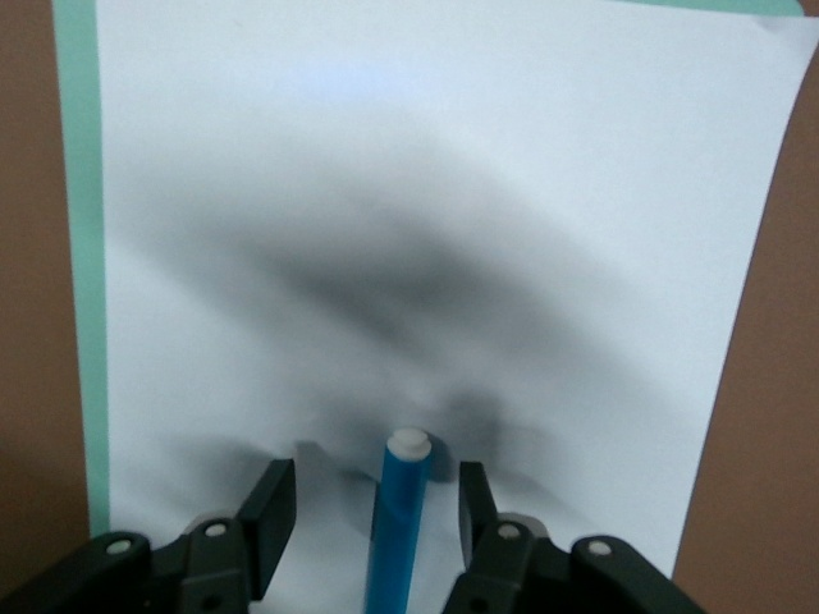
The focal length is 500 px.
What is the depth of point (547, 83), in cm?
15.1
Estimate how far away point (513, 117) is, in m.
0.153
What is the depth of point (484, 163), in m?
0.156
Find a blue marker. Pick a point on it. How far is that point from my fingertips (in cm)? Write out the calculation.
Where the fingertips would meet: at (379, 489), depth ≈ 16.4 cm
Blue marker: at (405, 472), depth ≈ 16.2 cm
Ahead = object depth - fingertip depth = 16.2 - 16.4 = -0.2 cm
Right of the fingertips ≈ 0.8 cm
Down from the fingertips ≈ -0.6 cm
Total distance = sqrt(ahead^2 + right^2 + down^2) = sqrt((-0.2)^2 + 0.8^2 + (-0.6)^2) = 1.0 cm
